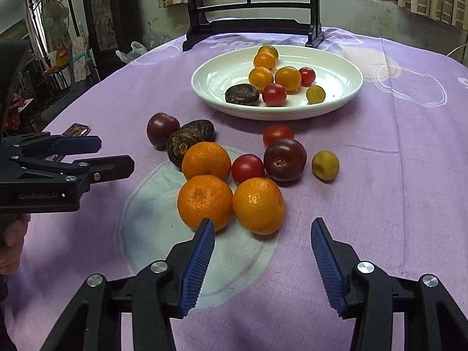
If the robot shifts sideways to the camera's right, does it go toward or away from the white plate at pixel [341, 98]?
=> toward
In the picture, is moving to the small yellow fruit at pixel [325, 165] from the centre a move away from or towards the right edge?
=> towards
